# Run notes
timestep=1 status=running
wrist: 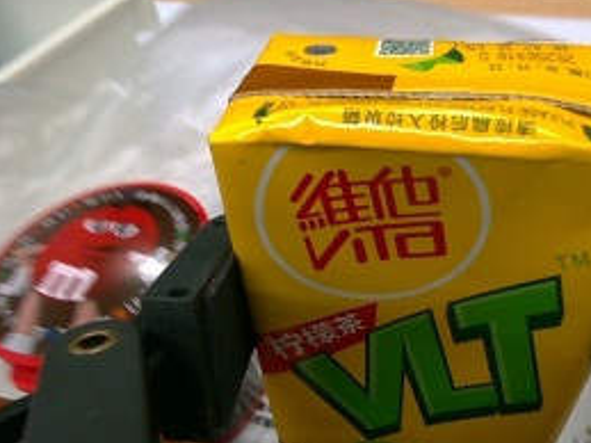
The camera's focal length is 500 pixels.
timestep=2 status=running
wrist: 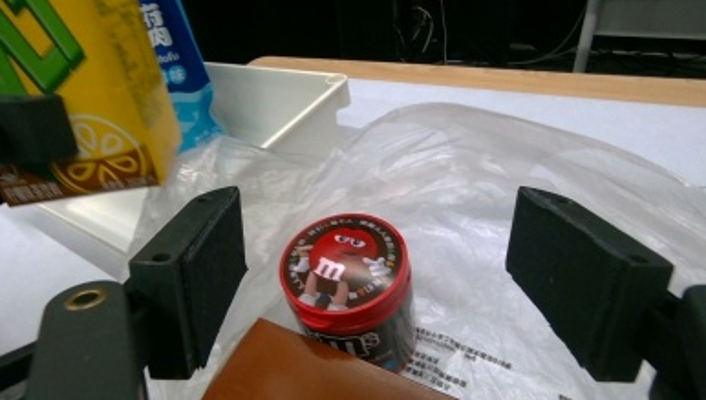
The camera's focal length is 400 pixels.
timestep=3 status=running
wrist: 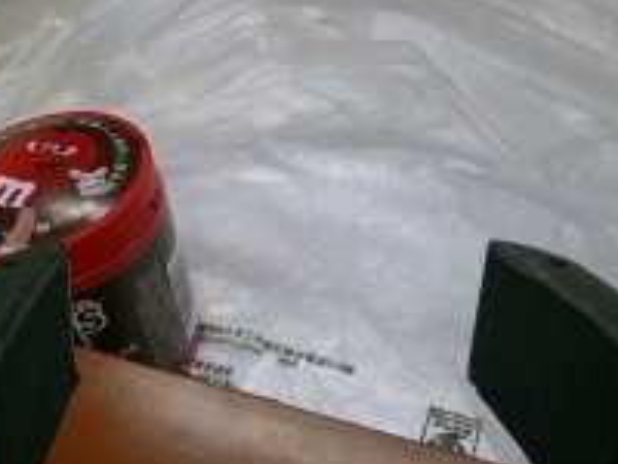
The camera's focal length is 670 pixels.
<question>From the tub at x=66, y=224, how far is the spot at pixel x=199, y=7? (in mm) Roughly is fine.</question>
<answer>That's roughly 111 millimetres.</answer>
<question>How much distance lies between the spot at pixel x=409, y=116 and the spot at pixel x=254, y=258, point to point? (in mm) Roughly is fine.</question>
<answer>Around 90 millimetres.</answer>
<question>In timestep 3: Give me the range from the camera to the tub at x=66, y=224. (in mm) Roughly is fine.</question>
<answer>Roughly 160 millimetres from the viewpoint.</answer>
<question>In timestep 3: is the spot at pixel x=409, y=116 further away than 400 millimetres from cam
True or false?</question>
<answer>false</answer>
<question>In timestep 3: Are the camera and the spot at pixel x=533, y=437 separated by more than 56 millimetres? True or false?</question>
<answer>true</answer>
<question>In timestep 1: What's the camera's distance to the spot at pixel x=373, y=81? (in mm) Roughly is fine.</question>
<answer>Its depth is about 67 millimetres.</answer>
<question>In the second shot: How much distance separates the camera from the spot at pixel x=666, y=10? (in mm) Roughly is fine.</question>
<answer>Somewhere near 1314 millimetres.</answer>
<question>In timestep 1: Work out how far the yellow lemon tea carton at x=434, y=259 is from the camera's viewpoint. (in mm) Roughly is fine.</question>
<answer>67 millimetres, roughly.</answer>
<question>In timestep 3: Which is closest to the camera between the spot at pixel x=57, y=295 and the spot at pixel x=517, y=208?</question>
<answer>The spot at pixel x=57, y=295 is in front.</answer>
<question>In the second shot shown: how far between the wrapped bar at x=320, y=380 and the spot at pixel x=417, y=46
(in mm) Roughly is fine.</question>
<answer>It comes to 1936 millimetres.</answer>
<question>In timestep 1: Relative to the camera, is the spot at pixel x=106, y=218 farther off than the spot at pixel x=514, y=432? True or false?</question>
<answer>true</answer>
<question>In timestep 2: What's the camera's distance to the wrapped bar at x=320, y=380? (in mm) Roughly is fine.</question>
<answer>Close to 170 millimetres.</answer>
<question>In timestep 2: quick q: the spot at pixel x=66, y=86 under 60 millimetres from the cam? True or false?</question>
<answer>false</answer>
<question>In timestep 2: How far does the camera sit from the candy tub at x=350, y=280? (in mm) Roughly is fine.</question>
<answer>I'd estimate 183 millimetres.</answer>
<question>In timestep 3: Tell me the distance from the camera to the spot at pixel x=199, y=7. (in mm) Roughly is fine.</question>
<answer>Roughly 237 millimetres.</answer>
